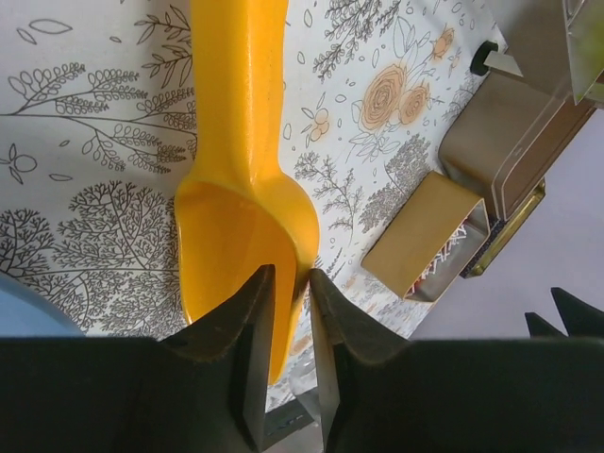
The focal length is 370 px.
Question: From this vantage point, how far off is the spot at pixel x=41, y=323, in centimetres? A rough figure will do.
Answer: 11 centimetres.

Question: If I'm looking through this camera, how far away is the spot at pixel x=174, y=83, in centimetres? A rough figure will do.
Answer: 13 centimetres.

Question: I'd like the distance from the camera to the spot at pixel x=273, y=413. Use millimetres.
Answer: 461 millimetres.

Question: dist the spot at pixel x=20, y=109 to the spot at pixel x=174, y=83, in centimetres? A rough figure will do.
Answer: 5 centimetres.

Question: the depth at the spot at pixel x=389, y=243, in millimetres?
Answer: 342 millimetres.

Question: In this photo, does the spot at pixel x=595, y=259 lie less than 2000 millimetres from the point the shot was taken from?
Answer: Yep.

